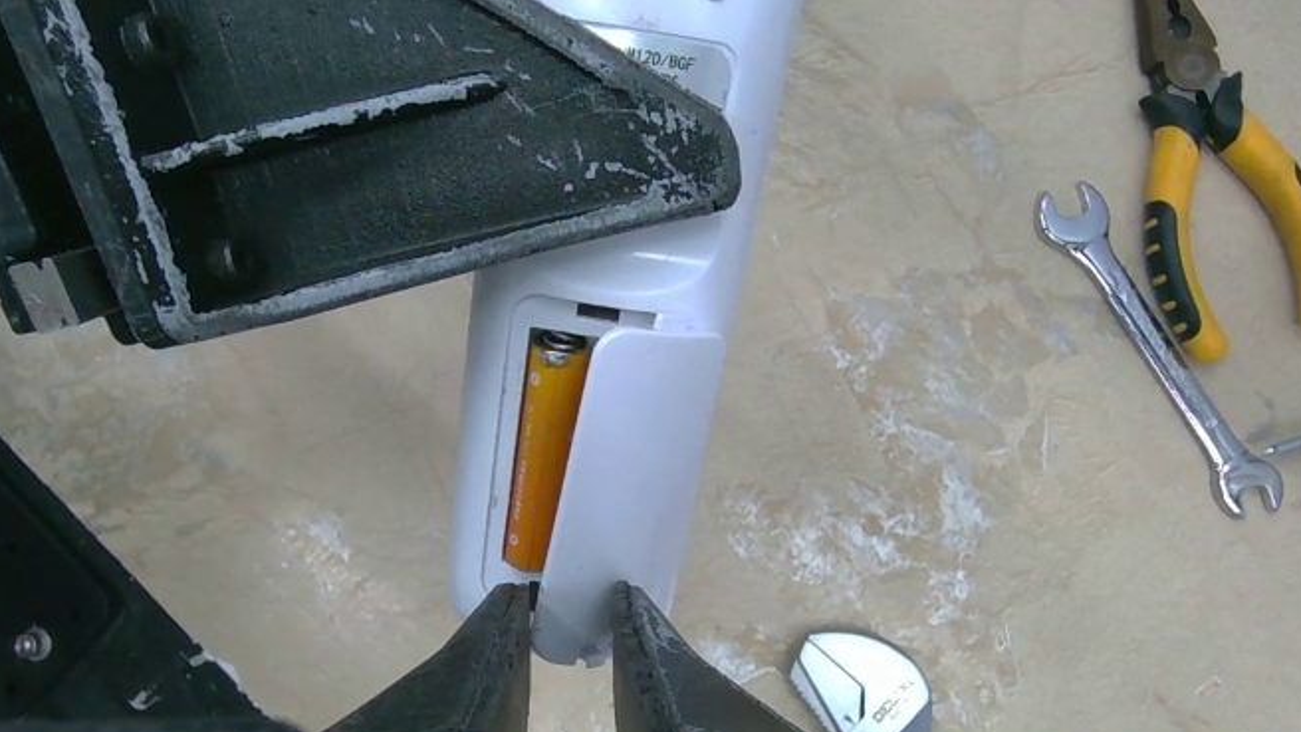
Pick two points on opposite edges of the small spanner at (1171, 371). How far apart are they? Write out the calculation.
Real span ≈ 11.4 cm
Edges: (1073, 217), (1247, 489)
Span in pixels = √((1247 − 1073)² + (489 − 217)²) = 323 px
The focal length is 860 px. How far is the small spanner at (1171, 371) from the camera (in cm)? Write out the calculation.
Distance from the camera = focal length × real span / span in pixels = 860 × 11.4 / 323 = 30.4 cm
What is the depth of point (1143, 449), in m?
0.309
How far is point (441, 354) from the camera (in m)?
0.339
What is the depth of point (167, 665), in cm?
34.6
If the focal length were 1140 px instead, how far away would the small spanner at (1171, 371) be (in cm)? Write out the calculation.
Distance from the camera = focal length × real span / span in pixels = 1140 × 11.4 / 323 = 40.2 cm
